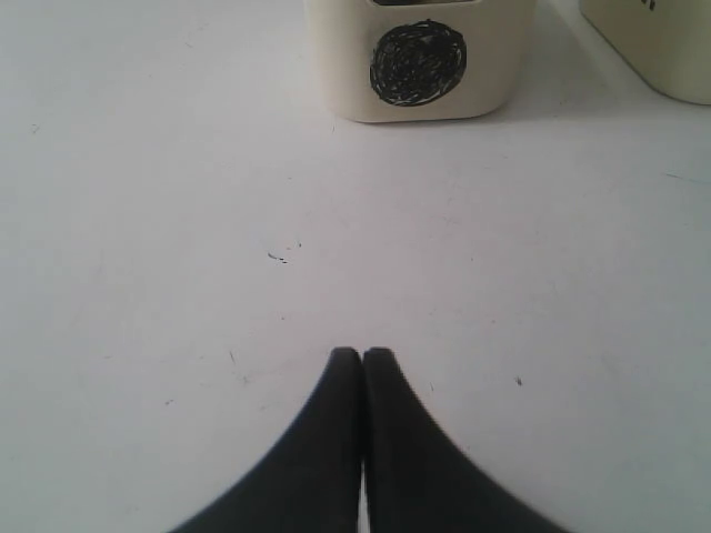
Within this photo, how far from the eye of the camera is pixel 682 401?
0.809ft

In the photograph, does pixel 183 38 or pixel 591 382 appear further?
pixel 183 38

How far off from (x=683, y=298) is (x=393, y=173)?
0.189 m

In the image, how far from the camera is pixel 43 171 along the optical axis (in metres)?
0.400

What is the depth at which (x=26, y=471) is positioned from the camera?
0.234 metres

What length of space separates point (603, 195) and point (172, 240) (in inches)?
10.84

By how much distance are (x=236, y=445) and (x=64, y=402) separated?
8.7 cm

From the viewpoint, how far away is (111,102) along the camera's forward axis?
471mm

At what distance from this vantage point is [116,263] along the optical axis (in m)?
0.325

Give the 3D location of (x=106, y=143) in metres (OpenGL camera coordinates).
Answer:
(-0.190, 0.075, -0.424)

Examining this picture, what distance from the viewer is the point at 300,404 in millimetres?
252

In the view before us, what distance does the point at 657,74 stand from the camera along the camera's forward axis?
43.2 centimetres

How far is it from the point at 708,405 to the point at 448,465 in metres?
0.228

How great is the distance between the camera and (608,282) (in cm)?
30.0

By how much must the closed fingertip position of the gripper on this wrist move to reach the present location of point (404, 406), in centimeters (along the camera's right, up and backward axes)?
(0.7, 0.5, 2.9)

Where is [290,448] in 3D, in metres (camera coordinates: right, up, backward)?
(-0.009, -0.029, -0.078)

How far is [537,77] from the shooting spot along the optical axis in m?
0.473

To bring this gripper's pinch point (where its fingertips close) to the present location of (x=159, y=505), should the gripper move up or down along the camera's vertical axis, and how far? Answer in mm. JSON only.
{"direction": "down", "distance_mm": 74}

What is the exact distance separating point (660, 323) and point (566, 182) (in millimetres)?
120

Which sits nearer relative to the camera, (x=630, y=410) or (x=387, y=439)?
(x=387, y=439)

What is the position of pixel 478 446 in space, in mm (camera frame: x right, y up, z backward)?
(53, -87, -234)

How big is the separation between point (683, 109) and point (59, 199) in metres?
0.460

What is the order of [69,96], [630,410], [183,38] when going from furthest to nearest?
[183,38]
[69,96]
[630,410]

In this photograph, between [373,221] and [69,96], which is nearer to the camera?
[373,221]

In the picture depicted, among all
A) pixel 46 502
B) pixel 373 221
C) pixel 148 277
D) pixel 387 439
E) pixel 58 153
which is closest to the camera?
pixel 387 439

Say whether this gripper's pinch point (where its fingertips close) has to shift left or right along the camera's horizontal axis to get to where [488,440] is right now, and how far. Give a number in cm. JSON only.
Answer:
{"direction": "right", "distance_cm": 5.6}

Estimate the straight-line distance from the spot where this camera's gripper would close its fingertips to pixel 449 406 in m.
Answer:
0.142
